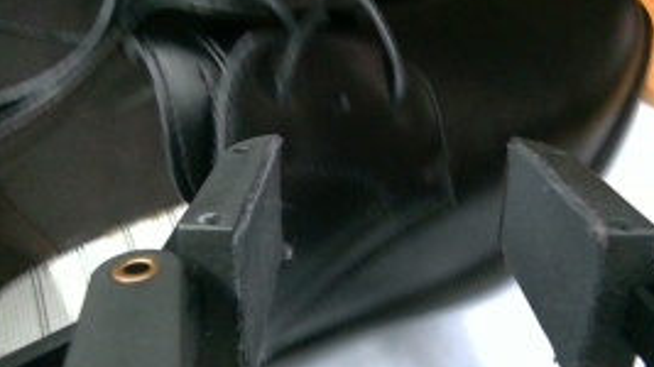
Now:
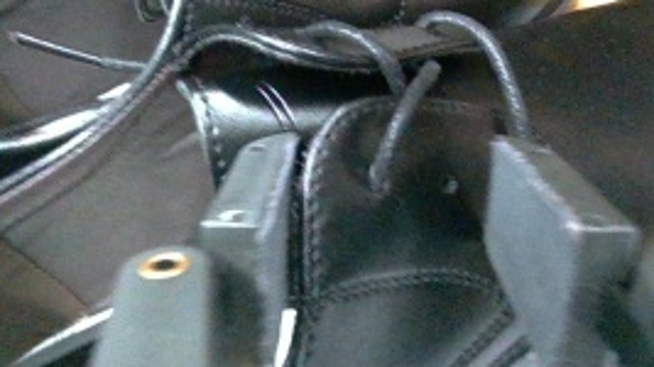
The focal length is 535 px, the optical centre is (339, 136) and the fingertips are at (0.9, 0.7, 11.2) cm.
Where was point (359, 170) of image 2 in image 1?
[268, 83]
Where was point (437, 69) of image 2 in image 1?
[322, 13]
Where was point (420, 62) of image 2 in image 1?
[306, 8]
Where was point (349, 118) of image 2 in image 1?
[259, 51]
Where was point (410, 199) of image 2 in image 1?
[310, 112]
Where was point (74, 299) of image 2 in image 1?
[44, 238]
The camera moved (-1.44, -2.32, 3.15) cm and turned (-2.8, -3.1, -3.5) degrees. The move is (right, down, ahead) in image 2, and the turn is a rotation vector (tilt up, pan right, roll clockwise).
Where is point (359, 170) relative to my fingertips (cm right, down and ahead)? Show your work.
In image 1: (268, 83)
Lens distortion: small
Corrected for the turn = (268, 83) rotated by (2.8, 3.1, 3.5) degrees = (301, 53)
Parallax in y = 53 - 170 = -117 px
Pixels from centre = 53 - 136 = -83 px
Depth = (focal length * move down - pixels from centre * move ahead) / parallax = (535 * (-2.32) - (-83) * 3.15) / (-117) = (-1241.2 - (-261.45)) / (-117) = -979.75 / (-117) = 8.4 cm
Right of the camera = (x - centre x) * depth / focal length = (359 - 339) * 8.4 / 535 = 0.3 cm
Down from the camera = (y - centre y) * depth / focal length = (170 - 136) * 8.4 / 535 = 0.5 cm
From the fingertips = (right, down, depth) - fingertips = (0.3, 0.5, 8.4) - (0.9, 0.7, 11.2) = (-0.6, -0.2, -2.8) cm
If I closed now, would that point be between the fingertips? maybe
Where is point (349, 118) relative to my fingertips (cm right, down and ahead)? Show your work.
In image 1: (259, 51)
Lens distortion: small
Corrected for the turn = (259, 51) rotated by (2.8, 3.1, 3.5) degrees = (294, 21)
Parallax in y = 21 - 118 = -97 px
Pixels from centre = 21 - 136 = -115 px
Depth = (focal length * move down - pixels from centre * move ahead) / parallax = (535 * (-2.32) - (-115) * 3.15) / (-97) = (-1241.2 - (-362.25)) / (-97) = -878.95 / (-97) = 9.1 cm
Right of the camera = (x - centre x) * depth / focal length = (349 - 339) * 9.1 / 535 = 0.2 cm
Down from the camera = (y - centre y) * depth / focal length = (118 - 136) * 9.1 / 535 = -0.3 cm
From the fingertips = (right, down, depth) - fingertips = (0.2, -0.3, 9.1) - (0.9, 0.7, 11.2) = (-0.7, -1.0, -2.1) cm
If I closed now, would that point be between the fingertips? maybe
